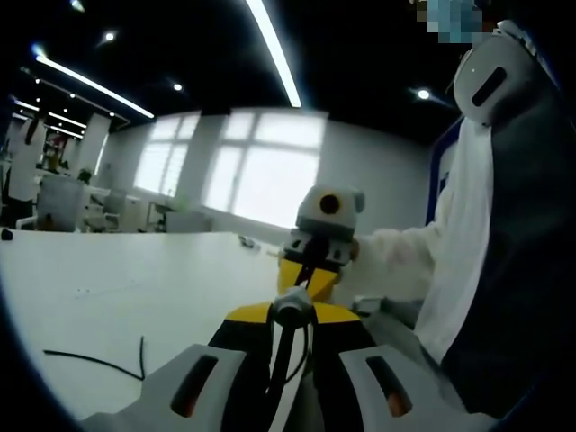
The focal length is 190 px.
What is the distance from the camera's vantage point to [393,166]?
224.3 centimetres

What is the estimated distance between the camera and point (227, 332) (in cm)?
6.8

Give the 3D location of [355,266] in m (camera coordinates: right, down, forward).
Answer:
(0.111, 0.086, 0.304)

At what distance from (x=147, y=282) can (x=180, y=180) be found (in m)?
2.958

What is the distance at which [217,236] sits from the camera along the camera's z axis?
173.7 centimetres

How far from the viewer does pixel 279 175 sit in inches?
102.60

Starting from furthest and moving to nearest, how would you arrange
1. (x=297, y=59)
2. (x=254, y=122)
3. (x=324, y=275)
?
(x=254, y=122)
(x=297, y=59)
(x=324, y=275)

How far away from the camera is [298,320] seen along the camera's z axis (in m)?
0.093

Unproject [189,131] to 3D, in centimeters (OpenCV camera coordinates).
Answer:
(-188.6, -159.0, 296.7)

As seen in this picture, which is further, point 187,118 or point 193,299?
point 187,118

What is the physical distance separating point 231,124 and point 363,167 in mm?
2172

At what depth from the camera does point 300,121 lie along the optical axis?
8.445ft

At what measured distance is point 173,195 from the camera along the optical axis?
2.958 meters

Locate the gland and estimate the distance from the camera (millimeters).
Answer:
(292, 305), 96 millimeters

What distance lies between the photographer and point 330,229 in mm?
237

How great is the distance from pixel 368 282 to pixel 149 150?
15.015 feet

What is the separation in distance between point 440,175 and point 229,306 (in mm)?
2444

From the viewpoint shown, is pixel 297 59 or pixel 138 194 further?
pixel 138 194
